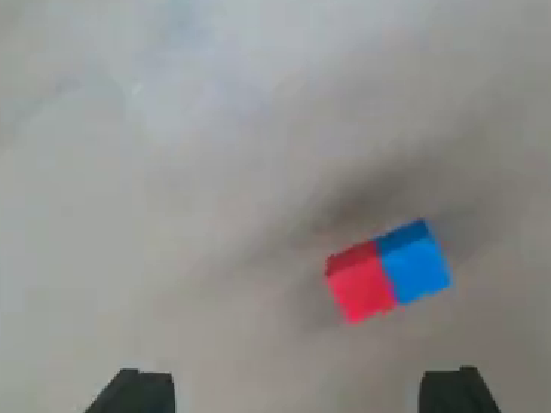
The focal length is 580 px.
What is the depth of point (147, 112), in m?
0.359
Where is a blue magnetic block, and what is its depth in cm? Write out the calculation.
Location: (412, 256)
Edge pixels: (399, 227), (426, 294)
Apparent span = sqrt((426 - 399)^2 + (294 - 227)^2) = 72 px
True span: about 4.6 cm
Distance = focal length * true span / apparent span = 580 * 4.6 / 72 = 37.1 cm
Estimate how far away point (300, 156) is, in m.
0.368
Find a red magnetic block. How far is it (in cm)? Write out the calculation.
Location: (358, 283)
Edge pixels: (346, 250), (372, 315)
Apparent span = sqrt((372 - 346)^2 + (315 - 250)^2) = 70 px
True span: about 4.5 cm
Distance = focal length * true span / apparent span = 580 * 4.5 / 70 = 37.3 cm
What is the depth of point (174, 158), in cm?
36.7
